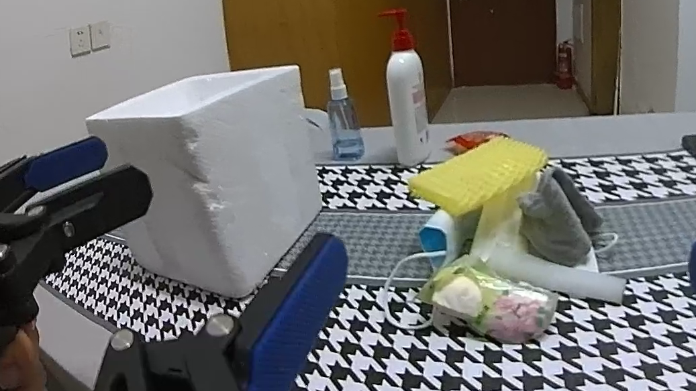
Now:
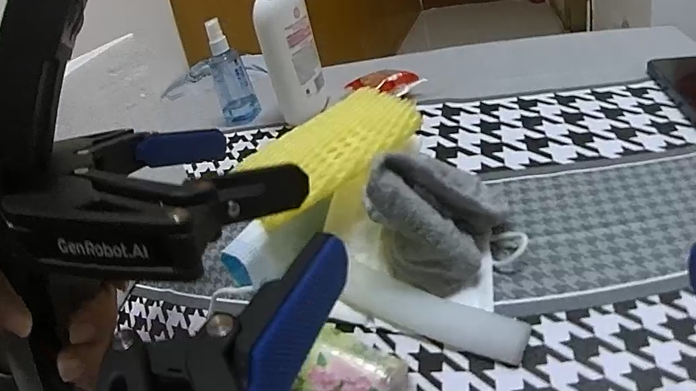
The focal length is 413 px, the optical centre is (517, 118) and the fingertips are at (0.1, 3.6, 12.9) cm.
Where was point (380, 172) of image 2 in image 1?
[550, 177]
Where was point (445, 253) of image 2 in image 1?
[575, 235]
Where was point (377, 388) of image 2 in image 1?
[544, 307]
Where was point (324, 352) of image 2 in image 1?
[504, 288]
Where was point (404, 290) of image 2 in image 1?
[541, 262]
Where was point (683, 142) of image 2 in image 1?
out of view
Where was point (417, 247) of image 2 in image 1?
[557, 230]
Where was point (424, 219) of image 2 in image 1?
[568, 210]
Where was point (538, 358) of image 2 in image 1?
[631, 300]
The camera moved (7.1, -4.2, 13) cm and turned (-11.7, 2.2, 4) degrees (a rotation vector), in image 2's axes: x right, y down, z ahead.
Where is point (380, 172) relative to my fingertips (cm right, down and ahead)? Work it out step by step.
Match in image 1: (550, 177)
Lens distortion: small
Corrected for the turn = (550, 177) rotated by (11.7, -2.2, -4) degrees = (535, 90)
Disparity in x = 535 - 380 = 155 px
Pixels from centre = 535 - 517 = 18 px
Depth = (focal length * move right - pixels from centre * move ahead) / disparity = (413 * 7.1 - 18 * 13) / 155 = (2932.3 - 234) / 155 = 2698.3 / 155 = 17.4 cm
Right of the camera ~ -6.0 cm
Down from the camera ~ 2.4 cm
From the fingertips = (right, down, depth) - fingertips = (-6.0, 2.4, 17.4) - (0.1, 3.6, 12.9) = (-6.1, -1.2, 4.5) cm
Would the fingertips close on that exact spot? no
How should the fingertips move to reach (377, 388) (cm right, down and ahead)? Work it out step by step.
Match in image 1: (544, 307)
Lens distortion: too large to triangulate
Estimated depth ~ 13.4 cm
Right of the camera ~ -5.7 cm
Down from the camera ~ 11.0 cm
From the fingertips = (right, down, depth) - fingertips = (-5.7, 11.0, 13.4) - (0.1, 3.6, 12.9) = (-5.8, 7.4, 0.5) cm
Would the fingertips close on that exact spot? no
